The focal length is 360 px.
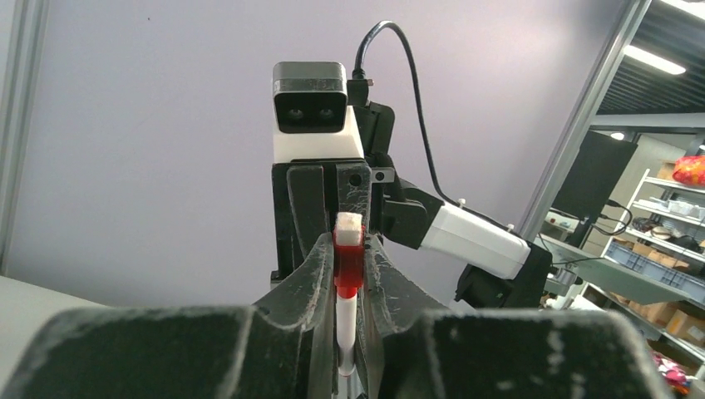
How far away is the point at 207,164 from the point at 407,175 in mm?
405

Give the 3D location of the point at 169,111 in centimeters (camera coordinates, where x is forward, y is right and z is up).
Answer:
(68.8, -35.8, 17.3)

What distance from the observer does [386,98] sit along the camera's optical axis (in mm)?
696

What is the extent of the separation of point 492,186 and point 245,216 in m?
0.520

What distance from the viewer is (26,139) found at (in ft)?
2.237

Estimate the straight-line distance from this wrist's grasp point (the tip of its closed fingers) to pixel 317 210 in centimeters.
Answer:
6.5

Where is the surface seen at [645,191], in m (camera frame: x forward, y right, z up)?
(4.072, 3.355, 0.107)

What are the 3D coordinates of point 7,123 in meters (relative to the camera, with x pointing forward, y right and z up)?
(0.654, -0.641, 0.143)

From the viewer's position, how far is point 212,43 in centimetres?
66.4

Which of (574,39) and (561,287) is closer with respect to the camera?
(574,39)

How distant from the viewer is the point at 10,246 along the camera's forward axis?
0.729 meters

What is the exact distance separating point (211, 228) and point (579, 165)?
86.8cm

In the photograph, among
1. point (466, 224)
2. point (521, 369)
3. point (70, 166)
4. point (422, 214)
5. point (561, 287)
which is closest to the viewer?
point (521, 369)

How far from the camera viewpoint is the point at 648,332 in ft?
10.780

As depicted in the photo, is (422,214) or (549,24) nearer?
(422,214)

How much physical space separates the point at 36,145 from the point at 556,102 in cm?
103.2

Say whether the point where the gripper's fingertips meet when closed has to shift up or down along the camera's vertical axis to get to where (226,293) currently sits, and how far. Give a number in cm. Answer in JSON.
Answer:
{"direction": "down", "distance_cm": 18.3}

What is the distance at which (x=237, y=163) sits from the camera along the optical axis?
71.7 centimetres

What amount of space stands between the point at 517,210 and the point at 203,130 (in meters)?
0.669

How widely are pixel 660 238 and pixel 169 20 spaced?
4675mm

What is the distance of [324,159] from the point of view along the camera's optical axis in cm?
21.8

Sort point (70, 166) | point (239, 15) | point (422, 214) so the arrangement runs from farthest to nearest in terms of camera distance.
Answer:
1. point (70, 166)
2. point (239, 15)
3. point (422, 214)

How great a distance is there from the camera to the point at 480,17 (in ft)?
2.207

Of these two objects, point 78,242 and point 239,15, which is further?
point 78,242

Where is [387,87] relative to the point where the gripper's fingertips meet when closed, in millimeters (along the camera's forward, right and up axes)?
(543, 65, 237)

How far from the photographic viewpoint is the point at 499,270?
1.398 ft

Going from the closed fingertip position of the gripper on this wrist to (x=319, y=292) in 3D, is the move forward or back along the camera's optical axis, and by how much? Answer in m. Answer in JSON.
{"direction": "back", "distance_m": 0.060}
